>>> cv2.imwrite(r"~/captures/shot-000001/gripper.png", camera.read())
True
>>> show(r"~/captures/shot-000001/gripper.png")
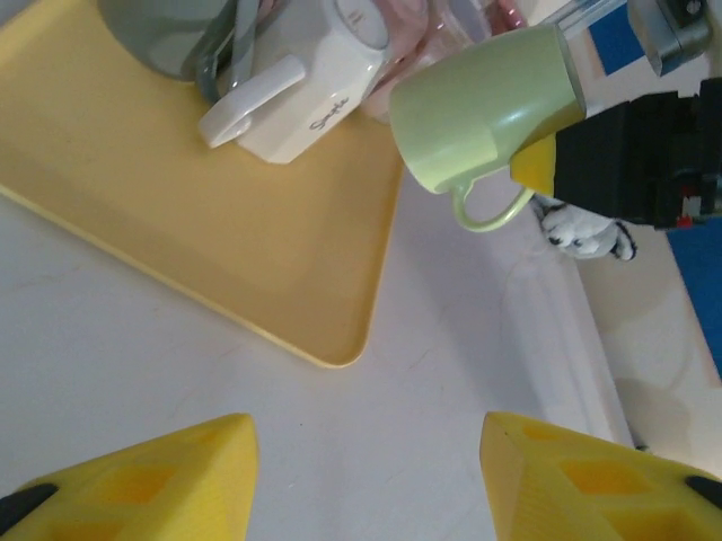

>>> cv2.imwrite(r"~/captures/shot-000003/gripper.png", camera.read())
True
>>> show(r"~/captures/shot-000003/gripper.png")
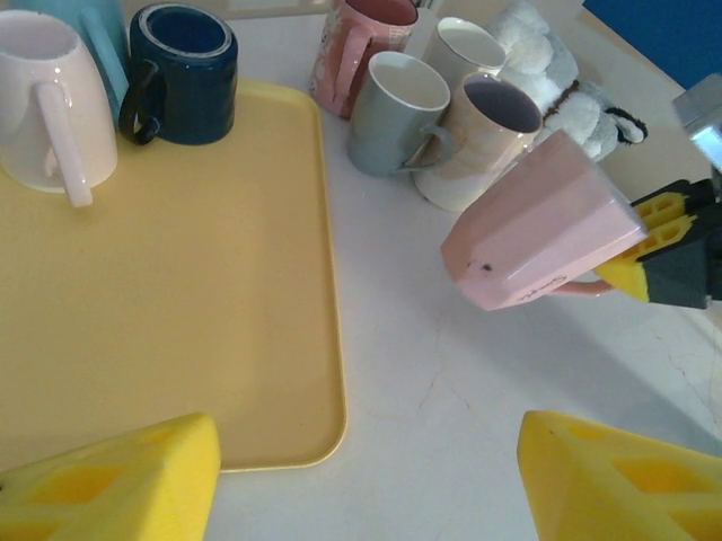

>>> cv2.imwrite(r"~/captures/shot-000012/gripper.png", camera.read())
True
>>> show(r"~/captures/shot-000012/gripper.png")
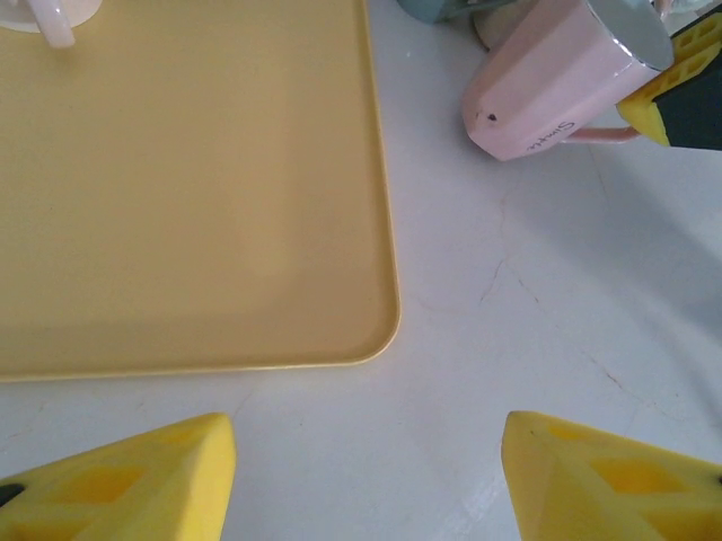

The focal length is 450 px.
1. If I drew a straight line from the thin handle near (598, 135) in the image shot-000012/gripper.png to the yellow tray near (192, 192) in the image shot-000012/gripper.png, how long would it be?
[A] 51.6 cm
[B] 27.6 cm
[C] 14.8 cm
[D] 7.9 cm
B
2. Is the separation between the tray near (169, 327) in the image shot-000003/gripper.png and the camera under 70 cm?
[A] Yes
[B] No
A
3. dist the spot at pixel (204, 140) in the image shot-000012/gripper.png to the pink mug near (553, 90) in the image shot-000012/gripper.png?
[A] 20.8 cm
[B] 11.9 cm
A
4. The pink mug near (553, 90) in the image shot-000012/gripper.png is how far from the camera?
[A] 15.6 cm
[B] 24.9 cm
B
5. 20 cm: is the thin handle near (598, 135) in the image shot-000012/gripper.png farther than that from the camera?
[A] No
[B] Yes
B
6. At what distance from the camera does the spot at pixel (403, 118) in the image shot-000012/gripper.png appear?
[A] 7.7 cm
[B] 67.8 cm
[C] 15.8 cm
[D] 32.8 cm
D
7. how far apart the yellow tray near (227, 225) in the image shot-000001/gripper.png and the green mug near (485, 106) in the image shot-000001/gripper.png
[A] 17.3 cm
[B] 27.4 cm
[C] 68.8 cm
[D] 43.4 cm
A
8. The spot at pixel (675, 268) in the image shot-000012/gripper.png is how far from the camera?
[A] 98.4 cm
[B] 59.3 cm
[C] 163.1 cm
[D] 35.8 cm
D
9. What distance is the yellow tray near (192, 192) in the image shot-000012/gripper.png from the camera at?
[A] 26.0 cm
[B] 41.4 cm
A
